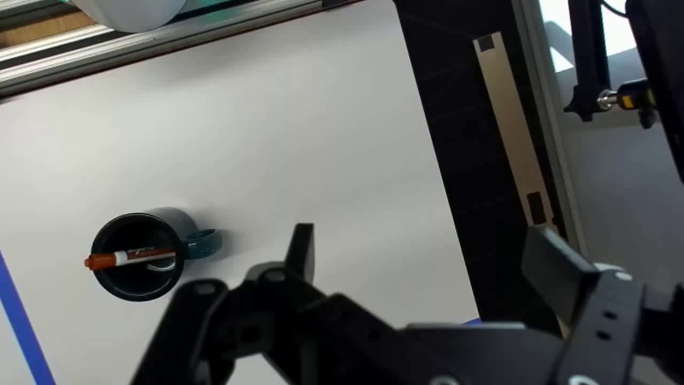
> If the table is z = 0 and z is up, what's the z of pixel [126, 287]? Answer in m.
About 0.080 m.
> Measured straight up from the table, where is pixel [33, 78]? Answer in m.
About 0.017 m.
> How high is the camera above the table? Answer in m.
About 0.552 m.
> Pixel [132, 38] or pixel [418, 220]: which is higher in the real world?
Pixel [132, 38].
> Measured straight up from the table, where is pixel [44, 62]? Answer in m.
About 0.034 m.
